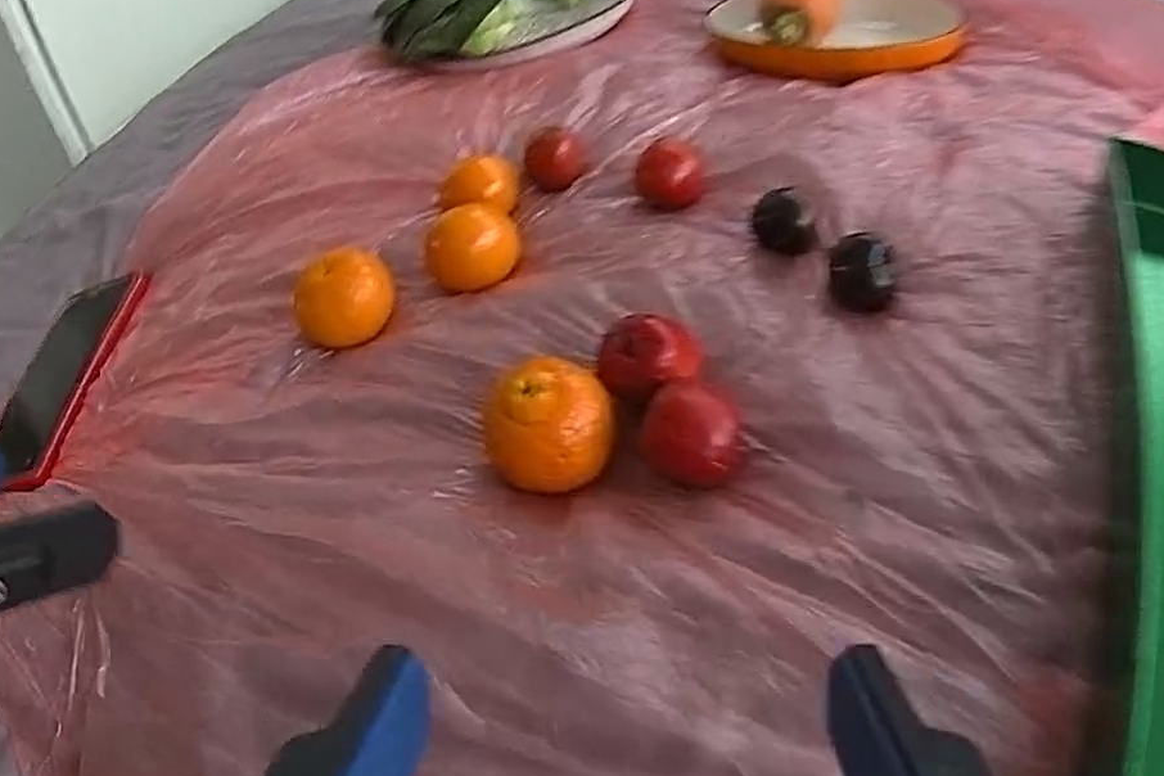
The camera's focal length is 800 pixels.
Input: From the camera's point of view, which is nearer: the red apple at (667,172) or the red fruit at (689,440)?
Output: the red fruit
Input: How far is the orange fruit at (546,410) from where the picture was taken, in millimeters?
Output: 246 millimeters
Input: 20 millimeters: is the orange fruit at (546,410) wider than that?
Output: yes
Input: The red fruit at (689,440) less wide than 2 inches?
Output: yes
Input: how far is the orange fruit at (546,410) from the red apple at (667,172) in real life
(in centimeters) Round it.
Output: 15 centimeters
